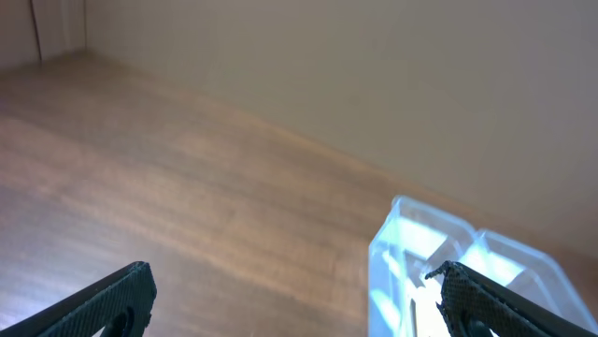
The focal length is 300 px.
Give me the depth of the surface at (459, 28).
Answer: Approximately 501 millimetres.
Give me the depth of the surface at (330, 278).
Answer: Approximately 414 millimetres.
Give me the depth of the surface at (50, 191).
Answer: Approximately 370 millimetres.
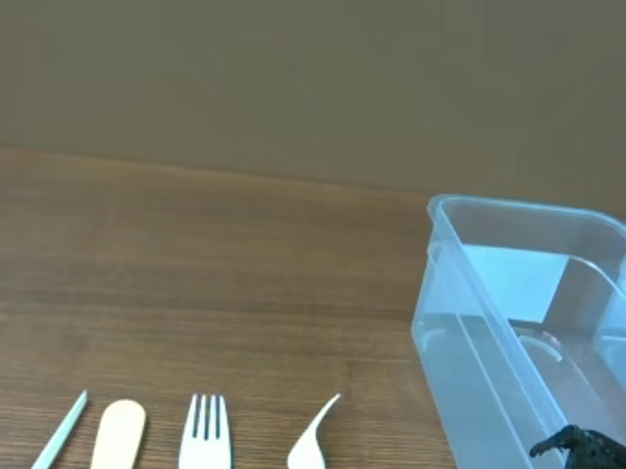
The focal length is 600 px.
Give me the depth of the surface at (527, 335).
Answer: Approximately 443 millimetres.
Give me the depth of the surface at (621, 132).
Answer: Approximately 633 millimetres.
Give me the depth of the surface at (152, 194).
Answer: Approximately 548 millimetres.
